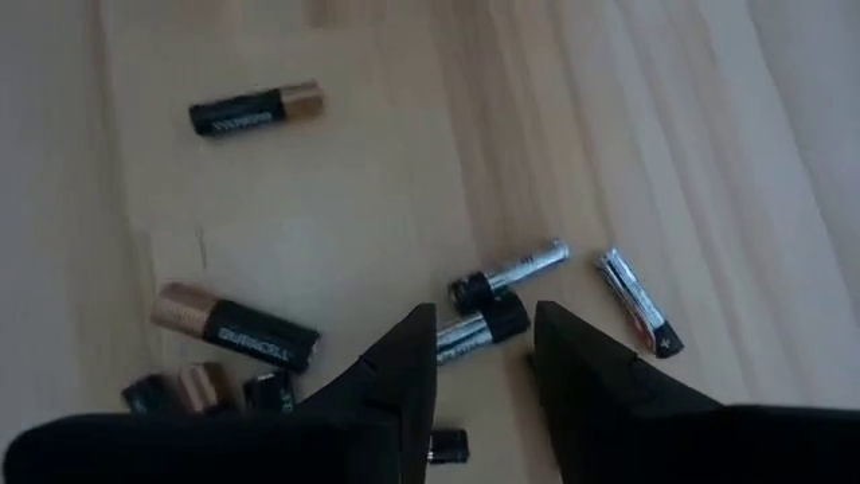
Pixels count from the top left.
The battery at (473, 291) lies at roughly 14 centimetres from the camera.
